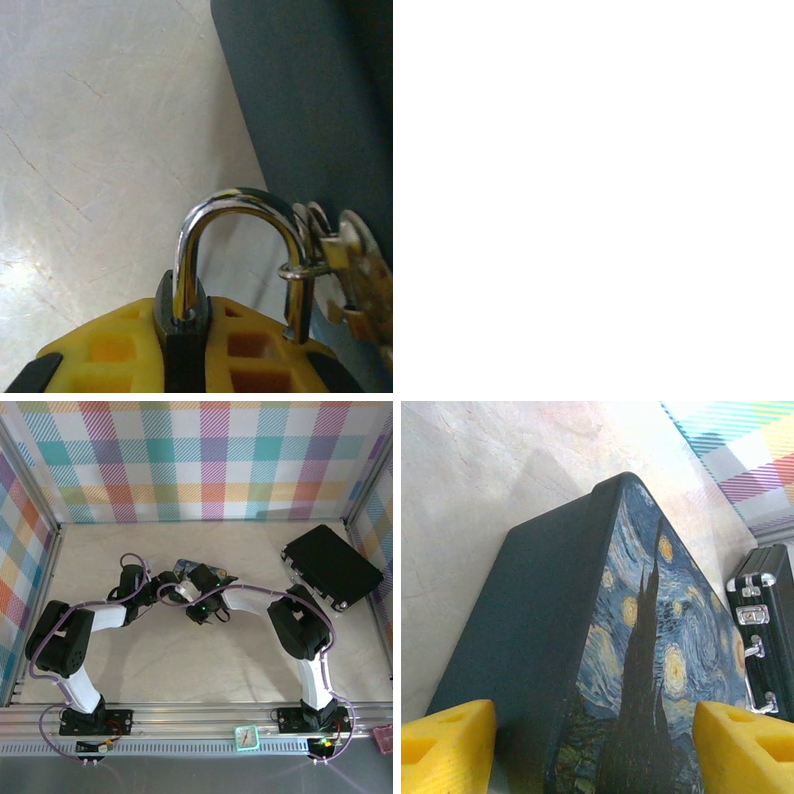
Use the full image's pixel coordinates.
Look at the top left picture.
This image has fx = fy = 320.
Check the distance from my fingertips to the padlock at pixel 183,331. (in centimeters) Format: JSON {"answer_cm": 2.4}
